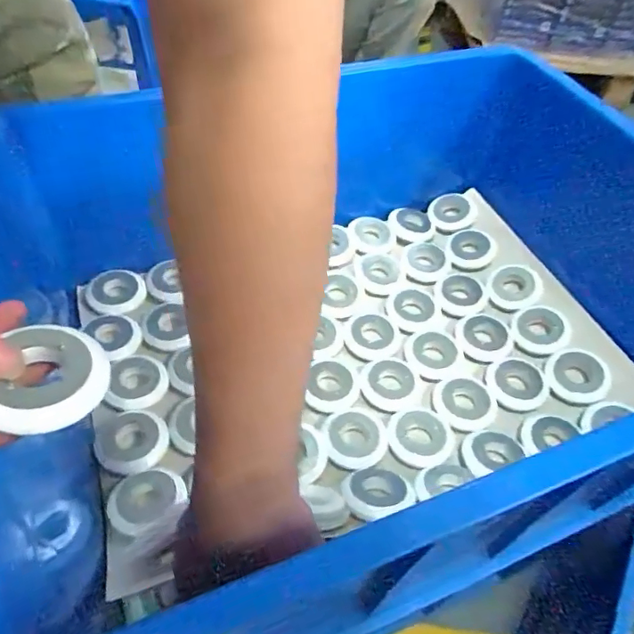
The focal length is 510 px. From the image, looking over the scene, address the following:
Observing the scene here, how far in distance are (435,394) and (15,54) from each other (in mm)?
466

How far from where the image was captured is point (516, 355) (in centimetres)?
51.5

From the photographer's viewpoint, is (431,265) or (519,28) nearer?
(431,265)

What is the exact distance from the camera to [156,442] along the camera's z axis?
0.425 m

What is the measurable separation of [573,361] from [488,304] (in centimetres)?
10.2

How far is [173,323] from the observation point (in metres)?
0.511

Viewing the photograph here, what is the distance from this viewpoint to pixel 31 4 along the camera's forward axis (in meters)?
0.419

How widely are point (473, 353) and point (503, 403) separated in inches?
2.37

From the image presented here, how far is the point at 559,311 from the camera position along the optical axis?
53.2 centimetres

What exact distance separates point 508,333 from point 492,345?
2.3cm

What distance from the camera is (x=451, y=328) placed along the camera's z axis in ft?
1.759

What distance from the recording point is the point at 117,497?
1.288ft

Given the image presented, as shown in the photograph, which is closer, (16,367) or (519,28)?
(16,367)

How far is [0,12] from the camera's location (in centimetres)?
40.4

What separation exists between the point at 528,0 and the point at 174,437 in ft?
5.407

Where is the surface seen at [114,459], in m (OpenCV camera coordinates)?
(-0.165, 0.116, 0.414)

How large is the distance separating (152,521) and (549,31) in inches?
71.68

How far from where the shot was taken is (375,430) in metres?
0.451

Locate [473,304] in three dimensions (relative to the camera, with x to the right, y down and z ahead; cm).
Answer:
(16.6, -1.3, 54.1)

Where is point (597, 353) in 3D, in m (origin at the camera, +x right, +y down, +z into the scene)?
(0.274, 0.035, 0.499)

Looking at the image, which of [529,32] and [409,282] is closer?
[409,282]

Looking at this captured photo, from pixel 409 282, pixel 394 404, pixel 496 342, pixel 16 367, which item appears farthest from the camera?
pixel 409 282

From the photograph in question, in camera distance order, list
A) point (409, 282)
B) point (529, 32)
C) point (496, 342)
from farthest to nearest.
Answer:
1. point (529, 32)
2. point (409, 282)
3. point (496, 342)
